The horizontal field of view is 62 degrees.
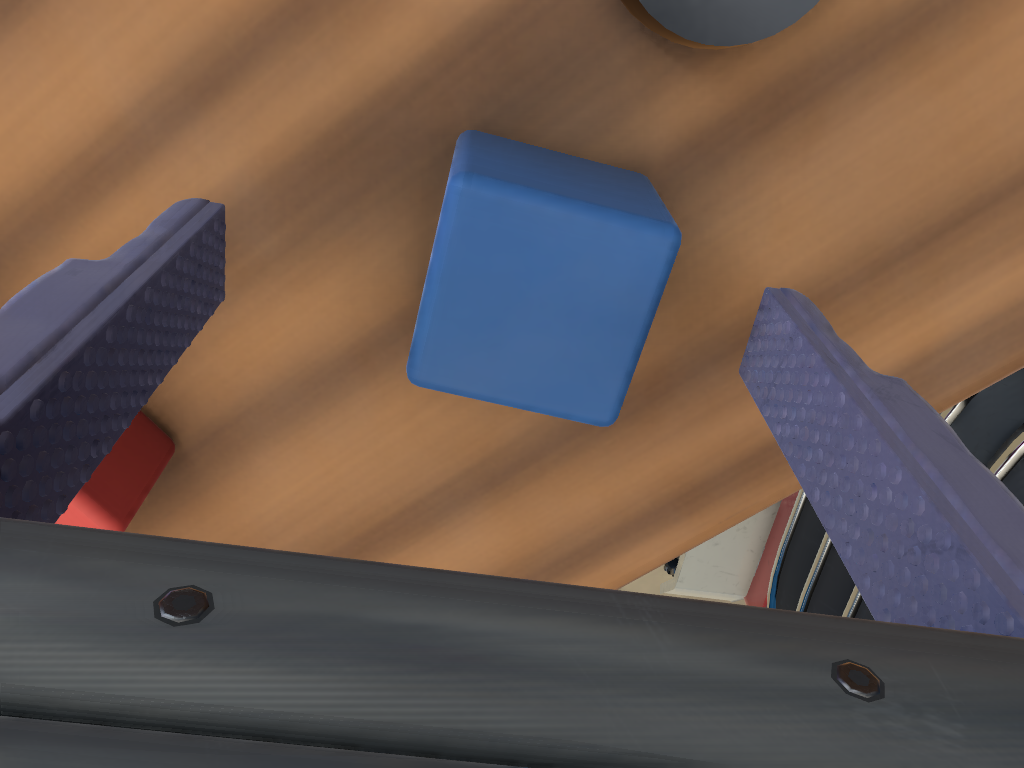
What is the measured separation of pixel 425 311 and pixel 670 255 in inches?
2.24

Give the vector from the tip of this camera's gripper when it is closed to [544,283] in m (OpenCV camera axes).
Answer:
(0.011, 0.000, -0.014)

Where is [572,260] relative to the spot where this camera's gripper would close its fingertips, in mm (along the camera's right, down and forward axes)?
(18, -5, -17)

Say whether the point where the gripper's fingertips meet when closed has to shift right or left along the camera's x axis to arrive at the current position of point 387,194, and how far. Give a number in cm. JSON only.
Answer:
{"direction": "left", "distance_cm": 3.0}

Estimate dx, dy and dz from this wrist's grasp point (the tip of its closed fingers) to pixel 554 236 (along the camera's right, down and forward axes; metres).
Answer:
(0.013, -0.010, -0.020)

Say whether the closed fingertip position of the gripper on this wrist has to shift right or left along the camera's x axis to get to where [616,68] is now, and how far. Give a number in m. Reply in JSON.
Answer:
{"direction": "right", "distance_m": 0.031}

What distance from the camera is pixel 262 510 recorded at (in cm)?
28.4

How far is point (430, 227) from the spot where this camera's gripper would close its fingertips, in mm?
43

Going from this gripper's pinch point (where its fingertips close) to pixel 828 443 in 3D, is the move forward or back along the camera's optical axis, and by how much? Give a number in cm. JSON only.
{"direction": "back", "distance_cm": 4.4}

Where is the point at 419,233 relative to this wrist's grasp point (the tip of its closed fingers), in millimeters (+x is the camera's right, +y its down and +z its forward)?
(-22, -20, 33)

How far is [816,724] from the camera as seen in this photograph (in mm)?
70

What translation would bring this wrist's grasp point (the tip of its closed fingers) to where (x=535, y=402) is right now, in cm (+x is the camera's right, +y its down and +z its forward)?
(1.0, 2.7, 0.0)

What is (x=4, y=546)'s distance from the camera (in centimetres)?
7.3

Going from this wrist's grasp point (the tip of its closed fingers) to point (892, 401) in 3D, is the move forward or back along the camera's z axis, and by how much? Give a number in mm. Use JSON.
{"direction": "back", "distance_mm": 51}

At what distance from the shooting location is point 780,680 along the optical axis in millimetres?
74

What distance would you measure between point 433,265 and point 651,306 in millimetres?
51

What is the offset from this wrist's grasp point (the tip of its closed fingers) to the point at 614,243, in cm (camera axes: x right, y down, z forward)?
(2.7, -0.9, -1.9)

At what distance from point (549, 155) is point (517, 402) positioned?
2.56 inches

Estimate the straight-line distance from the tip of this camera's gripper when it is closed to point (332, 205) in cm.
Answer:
6.1

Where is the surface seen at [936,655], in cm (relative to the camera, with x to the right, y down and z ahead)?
(4.0, 2.6, 8.0)
